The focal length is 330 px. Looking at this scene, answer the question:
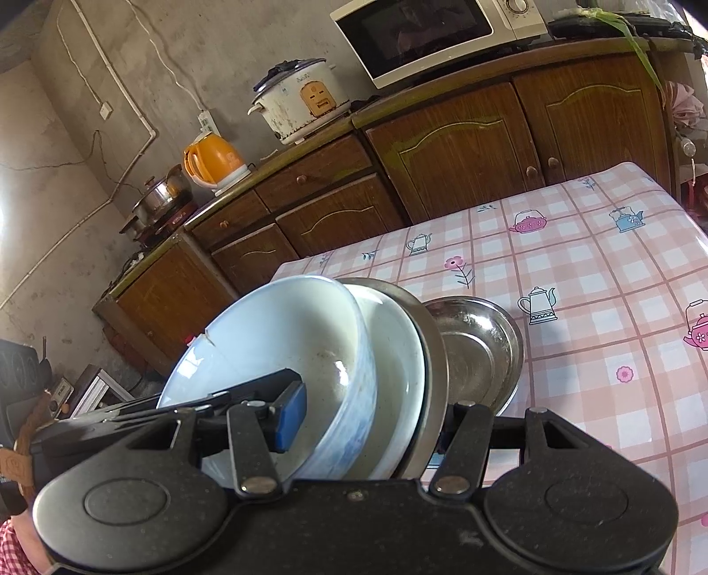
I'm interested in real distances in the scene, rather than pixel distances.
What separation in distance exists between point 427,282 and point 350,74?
0.96m

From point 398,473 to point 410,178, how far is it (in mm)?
772

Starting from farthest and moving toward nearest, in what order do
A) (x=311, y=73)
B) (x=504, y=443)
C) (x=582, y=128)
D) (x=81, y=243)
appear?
(x=81, y=243) → (x=311, y=73) → (x=582, y=128) → (x=504, y=443)

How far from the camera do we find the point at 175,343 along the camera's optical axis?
4.045 feet

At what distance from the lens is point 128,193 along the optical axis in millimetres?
1707

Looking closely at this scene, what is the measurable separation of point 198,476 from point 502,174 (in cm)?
80.3

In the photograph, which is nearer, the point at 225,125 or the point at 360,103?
the point at 360,103

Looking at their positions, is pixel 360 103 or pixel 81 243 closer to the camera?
pixel 360 103

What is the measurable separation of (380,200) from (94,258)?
6.628ft

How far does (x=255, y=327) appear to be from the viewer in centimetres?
17.4

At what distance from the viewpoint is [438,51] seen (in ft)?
1.87

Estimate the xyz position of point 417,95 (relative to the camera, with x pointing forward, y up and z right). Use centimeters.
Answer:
(60.4, 47.2, 13.7)

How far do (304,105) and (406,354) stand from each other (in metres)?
0.95

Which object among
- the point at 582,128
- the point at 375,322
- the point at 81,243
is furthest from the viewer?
the point at 81,243

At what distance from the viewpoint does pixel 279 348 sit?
0.17 metres

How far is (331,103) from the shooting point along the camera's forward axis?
33.34 inches

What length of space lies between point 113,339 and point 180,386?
6.672 feet

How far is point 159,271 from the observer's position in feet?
3.66

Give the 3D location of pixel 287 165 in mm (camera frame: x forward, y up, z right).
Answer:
(833, 399, -184)

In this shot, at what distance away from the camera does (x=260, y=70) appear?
1.04 meters

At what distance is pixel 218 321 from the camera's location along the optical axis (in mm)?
172

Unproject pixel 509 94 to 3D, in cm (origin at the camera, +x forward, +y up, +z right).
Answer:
(53.6, 46.0, 33.0)
